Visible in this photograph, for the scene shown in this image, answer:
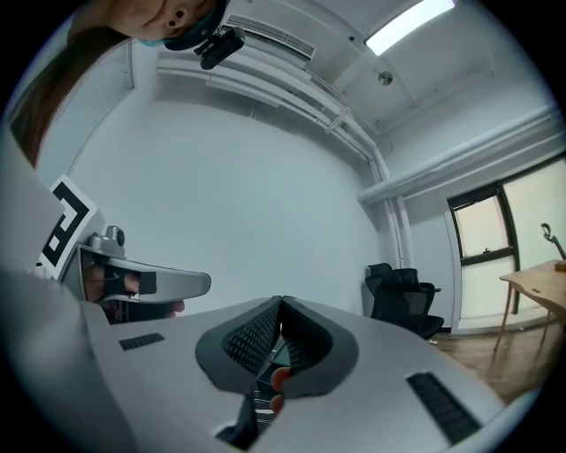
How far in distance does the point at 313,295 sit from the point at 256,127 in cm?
172.8

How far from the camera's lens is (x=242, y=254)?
2.840 feet

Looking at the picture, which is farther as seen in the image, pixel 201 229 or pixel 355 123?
pixel 355 123

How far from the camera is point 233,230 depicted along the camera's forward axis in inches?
34.12

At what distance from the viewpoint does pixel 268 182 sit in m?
1.09

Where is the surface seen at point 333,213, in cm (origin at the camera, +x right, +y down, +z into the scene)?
(58.2, -16.4, 146.8)

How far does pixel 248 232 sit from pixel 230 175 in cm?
45.8

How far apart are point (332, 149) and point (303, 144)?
2.101ft

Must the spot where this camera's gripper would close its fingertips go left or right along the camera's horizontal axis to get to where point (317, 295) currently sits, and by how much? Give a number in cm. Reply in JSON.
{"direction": "right", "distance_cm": 32.3}

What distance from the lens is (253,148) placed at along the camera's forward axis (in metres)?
1.09

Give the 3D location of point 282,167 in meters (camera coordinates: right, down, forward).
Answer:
(-0.006, -0.582, 1.217)

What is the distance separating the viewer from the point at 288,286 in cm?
98.9

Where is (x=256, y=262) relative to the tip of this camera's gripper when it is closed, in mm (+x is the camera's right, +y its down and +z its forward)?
(-182, 187, 793)

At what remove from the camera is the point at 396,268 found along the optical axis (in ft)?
4.96

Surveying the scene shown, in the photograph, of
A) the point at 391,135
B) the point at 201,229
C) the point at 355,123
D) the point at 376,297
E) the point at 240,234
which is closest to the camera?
the point at 201,229

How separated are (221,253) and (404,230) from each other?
219.4 centimetres

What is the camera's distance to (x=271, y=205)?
1064 mm

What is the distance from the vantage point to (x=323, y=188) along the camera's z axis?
1.47 metres

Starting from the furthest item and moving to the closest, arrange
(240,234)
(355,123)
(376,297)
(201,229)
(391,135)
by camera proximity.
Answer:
(391,135) → (355,123) → (376,297) → (240,234) → (201,229)

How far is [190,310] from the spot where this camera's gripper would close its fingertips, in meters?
0.86

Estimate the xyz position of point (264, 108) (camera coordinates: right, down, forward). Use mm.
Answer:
(-227, -1480, 1310)

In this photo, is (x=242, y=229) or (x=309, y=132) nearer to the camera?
(x=242, y=229)

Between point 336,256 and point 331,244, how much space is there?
0.14 meters

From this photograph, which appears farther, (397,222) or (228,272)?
(397,222)

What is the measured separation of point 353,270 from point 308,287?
73.3 cm

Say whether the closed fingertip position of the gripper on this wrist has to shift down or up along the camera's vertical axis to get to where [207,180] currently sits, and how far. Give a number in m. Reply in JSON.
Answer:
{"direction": "up", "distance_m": 0.393}

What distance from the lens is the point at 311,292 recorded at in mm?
1089
